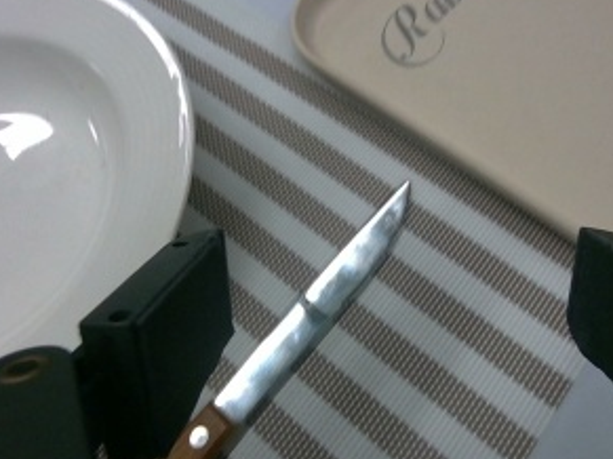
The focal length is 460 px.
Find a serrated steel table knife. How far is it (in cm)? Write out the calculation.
Pixel: (312, 314)
Edges: (279, 326), (309, 353)
Apparent span = sqrt((309 - 279)^2 + (353 - 326)^2) = 40 px
Physical span: about 1.4 cm
Distance from the camera = focal length * physical span / apparent span = 460 * 1.4 / 40 = 16.1 cm
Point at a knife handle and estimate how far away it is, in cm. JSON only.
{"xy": [205, 436], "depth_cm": 14.4}
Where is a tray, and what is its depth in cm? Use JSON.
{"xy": [607, 83], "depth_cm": 19.3}
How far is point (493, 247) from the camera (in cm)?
17.0
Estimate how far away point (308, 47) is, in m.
0.205
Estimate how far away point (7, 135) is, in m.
0.197
